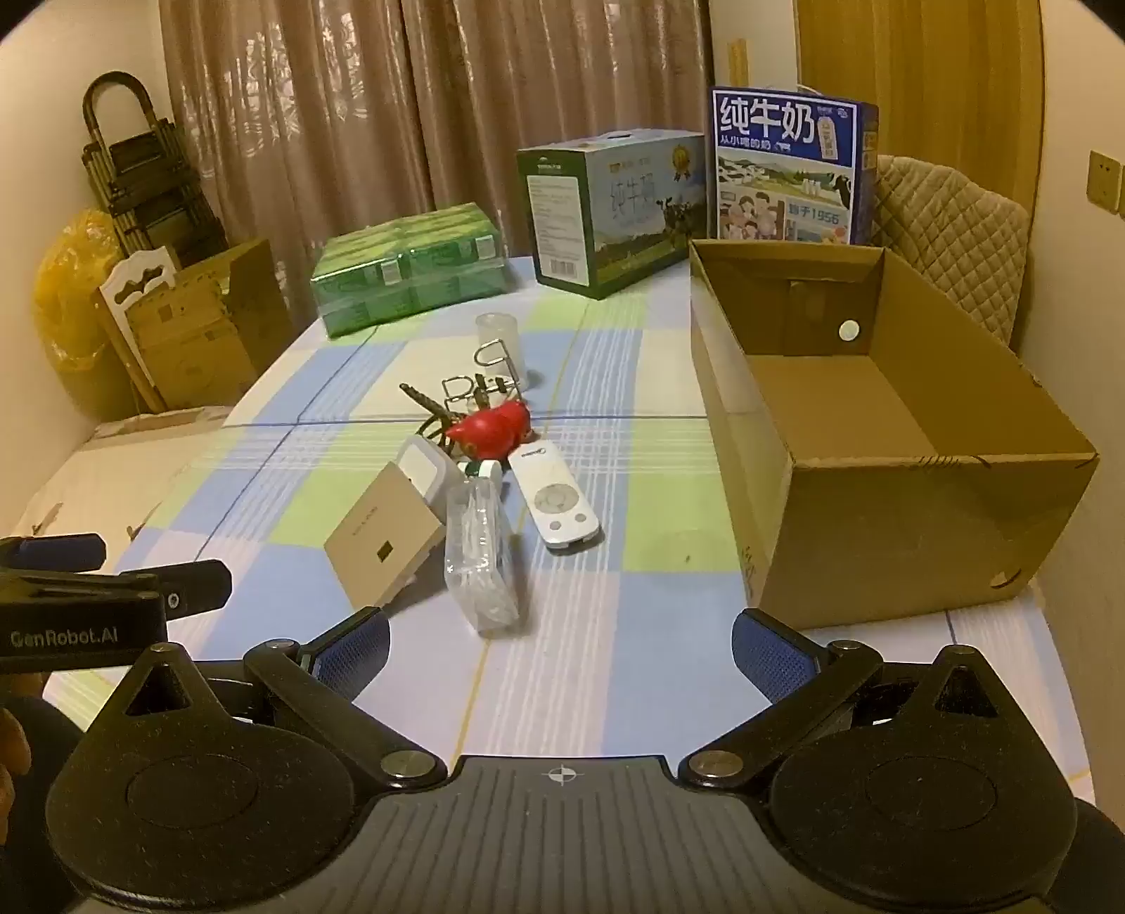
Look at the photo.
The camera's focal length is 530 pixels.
Determine the physical width of the white remote at (564, 519). Answer in metres. 0.040 m
hey which is further back, the cardboard box at (900, 471) or the white remote at (564, 519) the white remote
How far is the blue milk carton at (794, 157) from where the picture was taken? Answer in metres. 0.552 m
